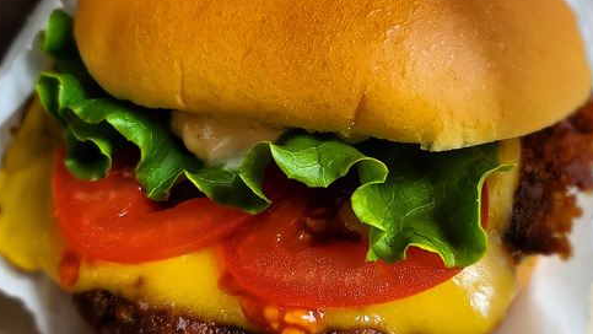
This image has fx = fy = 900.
[request] Work out how far the melted cheese slice at (201,271) is from the top bun at (329,9). Answer in a sentence.
[reply] The distance is about 6.1 cm.
[request] How far does the camera sit from the tomato slice at (321,263)? Tell me briefly.
[reply] Roughly 18.3 cm.
[request] Please report the distance between the lens and the melted cheese slice at (201,271). Tell me briefly.
[reply] Close to 18.8 cm.
[request] camera to the top bun at (329,9) distance pls
Tell me briefly.
[reply] Maybe 17.3 cm.
[request] Distance of the lettuce at (306,157) from the lens? Answer in a sentence.
[reply] The lettuce at (306,157) sits about 17.3 cm away.
[request] How far does the spot at pixel (486,14) lie from the point of view of this shot? Tell me briefly.
[reply] Roughly 18.0 cm from the viewpoint.
